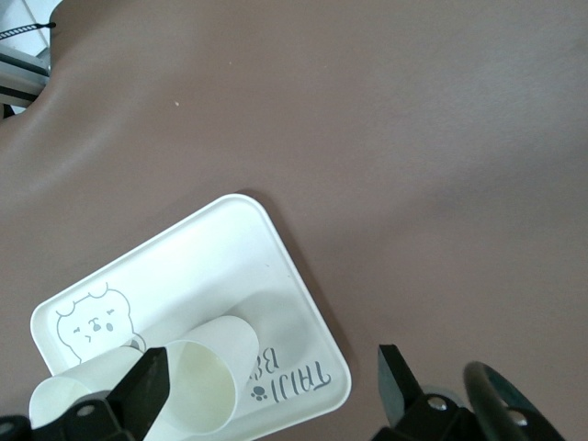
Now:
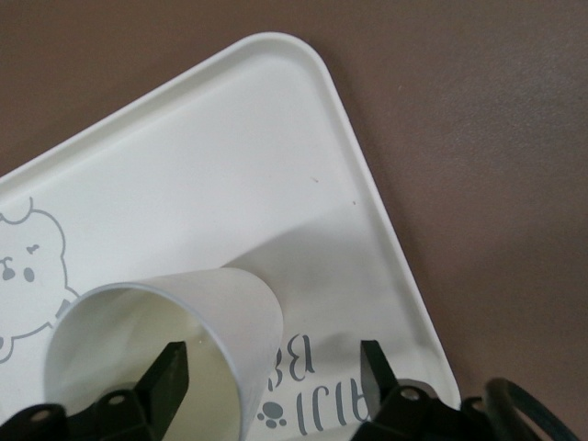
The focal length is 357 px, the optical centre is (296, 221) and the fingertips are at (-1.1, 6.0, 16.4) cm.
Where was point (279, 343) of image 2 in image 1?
[258, 353]
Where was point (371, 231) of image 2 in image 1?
[299, 291]
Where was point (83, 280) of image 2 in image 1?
[143, 328]
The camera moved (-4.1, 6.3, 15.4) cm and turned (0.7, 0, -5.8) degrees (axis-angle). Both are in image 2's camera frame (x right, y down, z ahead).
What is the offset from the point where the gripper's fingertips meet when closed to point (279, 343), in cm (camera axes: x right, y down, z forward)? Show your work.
Same point in image 1: (258, 353)
Lens distortion: small
Corrected for the turn = (258, 353) rotated by (-0.7, 0, 5.8) degrees = (244, 353)
Shift in x = 244 - 279 = -35 px
Pixels from centre = 244 - 296 = -52 px
Depth = (focal length × move right - pixels from centre × move ahead) / shift = (357 × (-4.1) - (-52) × 15.4) / (-35) = (-1463.7 - (-800.8)) / (-35) = -662.9 / (-35) = 18.9 cm
Right of the camera = (x - centre x) × depth / focal length = (279 - 296) × 18.9 / 357 = -0.9 cm
Down from the camera = (y - centre y) × depth / focal length = (343 - 221) × 18.9 / 357 = 6.5 cm
Offset = (right, down, depth) - fingertips = (-0.9, 6.5, 18.9) - (-1.1, 6.0, 16.4) = (0.2, 0.5, 2.5) cm
Between the fingers? no
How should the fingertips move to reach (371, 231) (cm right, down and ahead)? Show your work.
Same point in image 1: (299, 291)
Lens distortion: small
Corrected for the turn = (299, 291) rotated by (-0.7, 0, 5.8) degrees = (292, 295)
Shift in x = 292 - 371 = -79 px
Pixels from centre = 292 - 296 = -4 px
Depth = (focal length × move right - pixels from centre × move ahead) / shift = (357 × (-4.1) - (-4) × 15.4) / (-79) = (-1463.7 - (-61.6)) / (-79) = -1402.1 / (-79) = 17.7 cm
Right of the camera = (x - centre x) × depth / focal length = (371 - 296) × 17.7 / 357 = 3.7 cm
Down from the camera = (y - centre y) × depth / focal length = (231 - 221) × 17.7 / 357 = 0.5 cm
Offset = (right, down, depth) - fingertips = (3.7, 0.5, 17.7) - (-1.1, 6.0, 16.4) = (4.8, -5.5, 1.3) cm
Between the fingers? no
